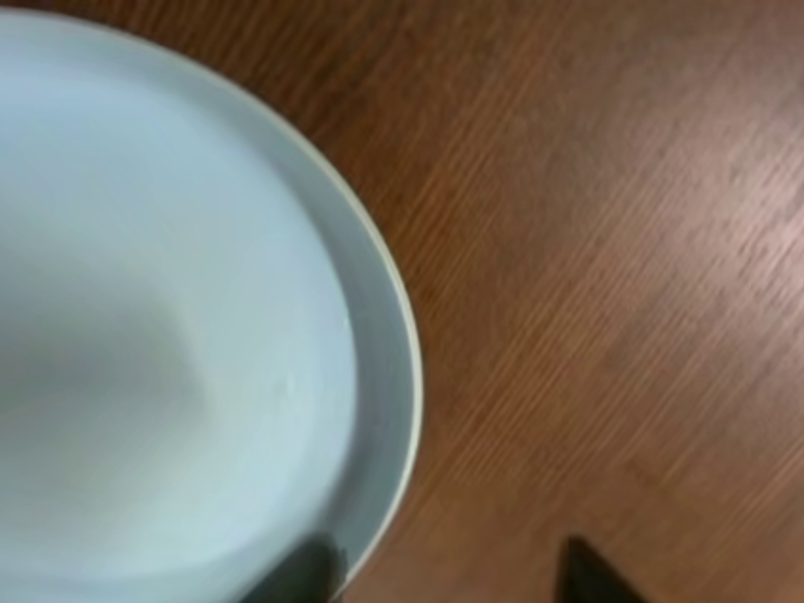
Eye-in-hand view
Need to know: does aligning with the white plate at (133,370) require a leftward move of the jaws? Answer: Yes
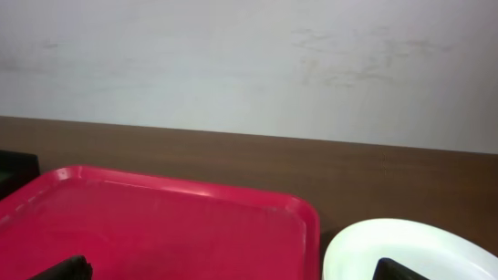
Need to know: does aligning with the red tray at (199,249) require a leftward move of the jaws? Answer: Yes
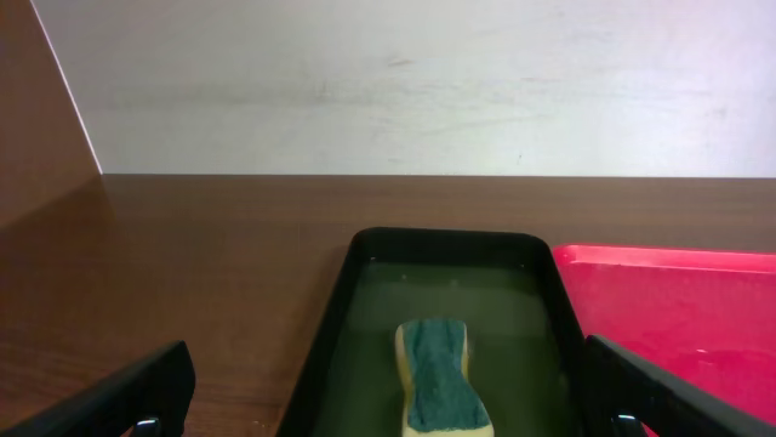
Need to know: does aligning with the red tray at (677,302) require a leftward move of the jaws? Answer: No
